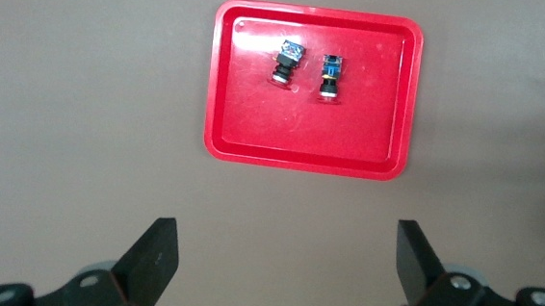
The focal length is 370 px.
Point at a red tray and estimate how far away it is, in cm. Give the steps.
Location: (260, 123)
Edges: (210, 76), (414, 101)
Size in the image = √((414 - 210)² + (101 - 76)²) = 206 px
True size ≈ 33.2 cm
Depth = focal length × true size / size in the image = 370 × 33.2 / 206 = 59.6 cm
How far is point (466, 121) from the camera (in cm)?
62.6
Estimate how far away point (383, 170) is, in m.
0.611
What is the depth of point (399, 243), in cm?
14.8
